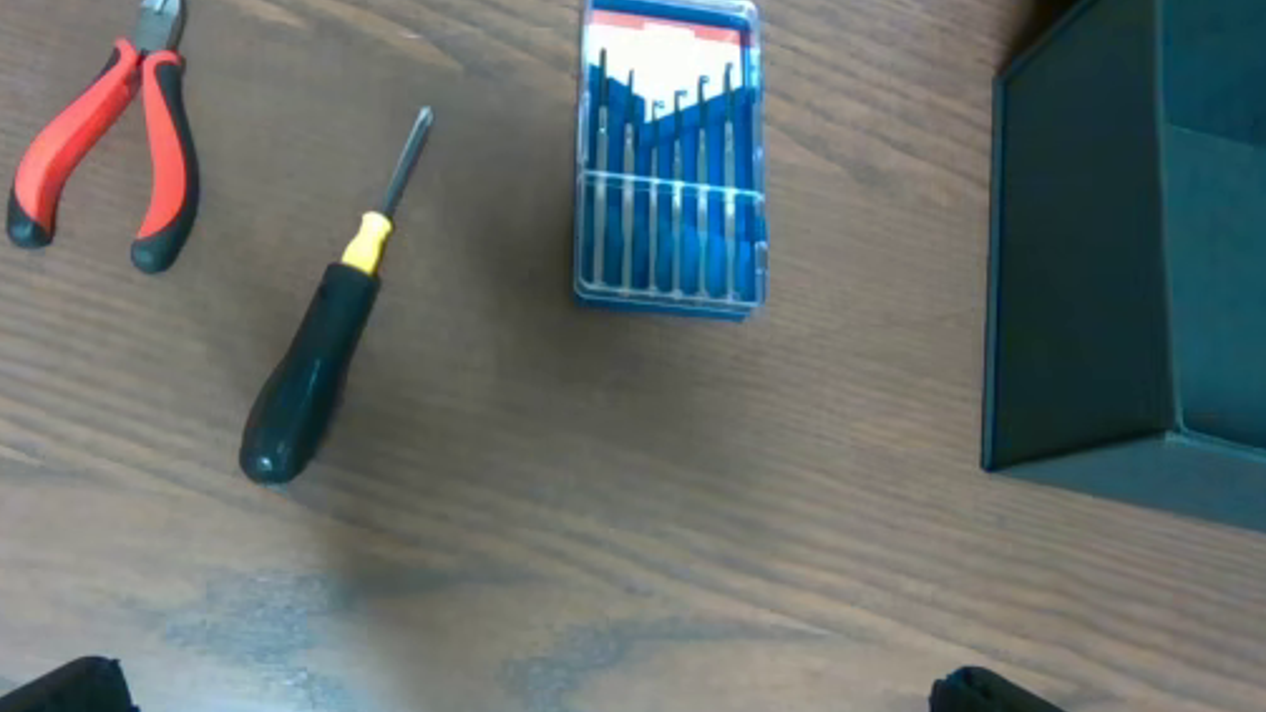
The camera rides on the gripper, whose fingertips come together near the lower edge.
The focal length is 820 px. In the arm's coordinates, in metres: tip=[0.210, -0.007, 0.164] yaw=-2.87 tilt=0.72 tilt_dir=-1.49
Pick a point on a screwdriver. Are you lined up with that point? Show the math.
Screwdriver: pixel (290, 416)
Going straight down, the gripper lands at: (440, 656)
Gap right in the image ≈ -0.051 m
Gap up in the image ≈ 0.073 m
Image right, in the arm's axes = (cos(yaw), sin(yaw)) = (cos(-2.87), sin(-2.87)) = (-0.963, -0.268)
Image up, in the arm's axes = (-sin(yaw), cos(yaw)) = (0.268, -0.963)
Move = gap right × image right + gap up × image up = -0.051 × (-0.963, -0.268) + 0.073 × (0.268, -0.963) = (0.069, -0.057) m
Goal = tip + move = (0.210, -0.007) + (0.069, -0.057) = (0.279, -0.064) m
Length of the move = √(0.069² + (-0.057)²) = 0.089 m
Lined up (within 0.02 m)? 0.089 ≥ 0.02, so no
